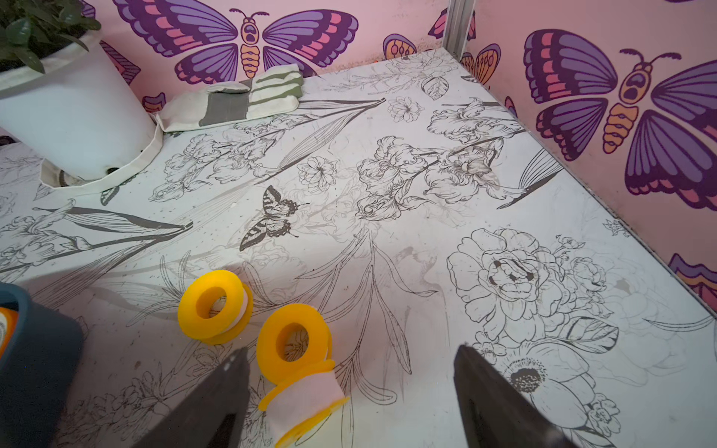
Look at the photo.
how far the tipped yellow spool seen at (306, 403) from the upright yellow spool seen at (267, 360)
0.056 meters

Tell me the distance from the viewpoint to the upright yellow spool seen at (267, 360).
0.197 meters

How much distance lies between the striped glove seen at (240, 96) and the spot at pixel (584, 164), point to point?
0.541 meters

The tipped yellow spool seen at (306, 403) is it farther from camera than the striped glove seen at (240, 96)? Reply YES or NO.
NO

How far off is the spot at pixel (555, 122) from the spot at pixel (333, 350)?
0.419 meters

